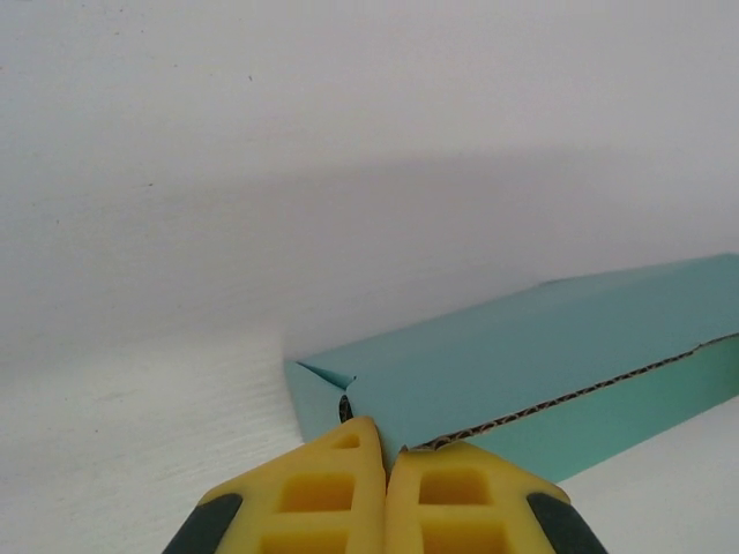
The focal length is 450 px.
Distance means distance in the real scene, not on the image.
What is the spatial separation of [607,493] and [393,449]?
0.225 metres

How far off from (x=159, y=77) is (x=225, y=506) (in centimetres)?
20.5

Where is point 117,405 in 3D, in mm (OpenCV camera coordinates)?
(-100, 52, 181)

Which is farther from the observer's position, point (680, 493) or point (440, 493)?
point (680, 493)

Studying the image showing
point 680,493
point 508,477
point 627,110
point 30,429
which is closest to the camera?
point 508,477

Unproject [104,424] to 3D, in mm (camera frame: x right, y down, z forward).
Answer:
(-104, 59, 179)

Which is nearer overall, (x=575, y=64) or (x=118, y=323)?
(x=118, y=323)

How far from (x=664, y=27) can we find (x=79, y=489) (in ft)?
1.424

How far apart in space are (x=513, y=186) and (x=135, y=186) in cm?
19.3

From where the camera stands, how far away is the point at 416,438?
0.079 m

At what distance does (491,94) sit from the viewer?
0.856 ft

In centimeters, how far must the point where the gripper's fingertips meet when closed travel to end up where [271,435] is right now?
11.7

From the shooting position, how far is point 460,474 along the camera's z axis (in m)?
0.070

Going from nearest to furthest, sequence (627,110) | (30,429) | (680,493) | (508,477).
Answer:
(508,477) → (30,429) → (680,493) → (627,110)

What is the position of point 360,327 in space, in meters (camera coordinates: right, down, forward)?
(-0.003, 0.024, 0.216)

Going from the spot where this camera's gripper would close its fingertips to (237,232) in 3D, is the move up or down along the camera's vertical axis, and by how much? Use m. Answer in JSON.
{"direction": "up", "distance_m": 0.055}

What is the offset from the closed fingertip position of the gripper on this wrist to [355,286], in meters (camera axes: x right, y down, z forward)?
(-0.007, -0.030, 0.125)

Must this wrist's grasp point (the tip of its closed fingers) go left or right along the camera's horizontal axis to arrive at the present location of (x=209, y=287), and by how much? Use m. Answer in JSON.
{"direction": "left", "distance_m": 0.071}

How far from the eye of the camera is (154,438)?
18.3 centimetres

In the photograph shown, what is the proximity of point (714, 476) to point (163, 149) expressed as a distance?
0.350 meters

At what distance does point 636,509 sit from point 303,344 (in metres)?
0.205

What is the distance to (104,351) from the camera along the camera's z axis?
7.20 inches

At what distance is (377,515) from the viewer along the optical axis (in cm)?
5.9

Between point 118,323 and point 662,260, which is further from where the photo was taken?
point 662,260

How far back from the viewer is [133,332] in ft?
0.614

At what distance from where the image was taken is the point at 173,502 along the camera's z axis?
181 mm

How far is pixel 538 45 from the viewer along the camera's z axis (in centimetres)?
27.8
